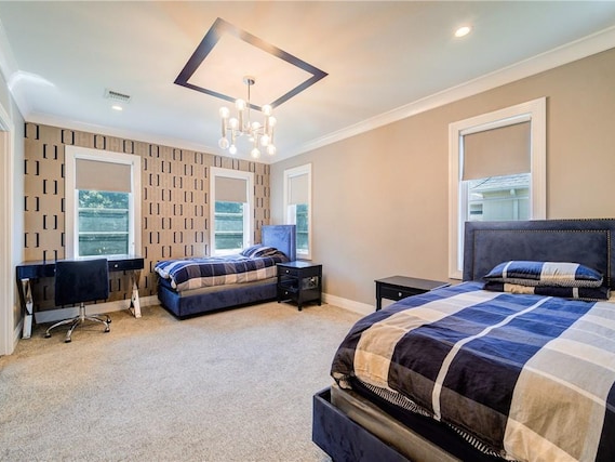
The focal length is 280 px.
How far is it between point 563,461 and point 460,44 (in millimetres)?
2675

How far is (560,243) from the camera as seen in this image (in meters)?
2.24

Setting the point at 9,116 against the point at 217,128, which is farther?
the point at 217,128

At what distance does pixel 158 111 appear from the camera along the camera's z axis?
11.6ft

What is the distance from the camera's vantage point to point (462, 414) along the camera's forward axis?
0.96 metres

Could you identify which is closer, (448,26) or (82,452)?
(82,452)

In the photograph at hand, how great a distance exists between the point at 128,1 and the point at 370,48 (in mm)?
1766

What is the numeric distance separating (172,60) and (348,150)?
252 cm

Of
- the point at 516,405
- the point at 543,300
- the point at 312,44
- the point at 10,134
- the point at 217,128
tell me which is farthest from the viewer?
the point at 217,128

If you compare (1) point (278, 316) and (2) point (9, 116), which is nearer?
(2) point (9, 116)

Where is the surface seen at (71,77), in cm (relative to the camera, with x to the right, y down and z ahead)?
(-231, -150, 271)

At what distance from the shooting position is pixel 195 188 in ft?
16.0

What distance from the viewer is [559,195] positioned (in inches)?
95.5

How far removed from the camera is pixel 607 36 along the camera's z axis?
216 cm

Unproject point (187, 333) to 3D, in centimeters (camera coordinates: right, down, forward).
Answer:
(-139, 119, 322)

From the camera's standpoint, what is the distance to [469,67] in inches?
102

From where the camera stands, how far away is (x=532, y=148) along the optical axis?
2551 mm

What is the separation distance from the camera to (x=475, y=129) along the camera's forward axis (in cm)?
292

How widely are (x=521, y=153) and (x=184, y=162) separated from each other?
15.2 ft

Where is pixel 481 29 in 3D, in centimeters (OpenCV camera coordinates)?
(130, -151, 212)

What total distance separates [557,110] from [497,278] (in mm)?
1562

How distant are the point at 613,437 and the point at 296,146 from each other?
4828 mm

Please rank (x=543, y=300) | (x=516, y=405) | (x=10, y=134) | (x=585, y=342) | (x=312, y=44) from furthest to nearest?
(x=10, y=134) > (x=312, y=44) > (x=543, y=300) > (x=585, y=342) > (x=516, y=405)
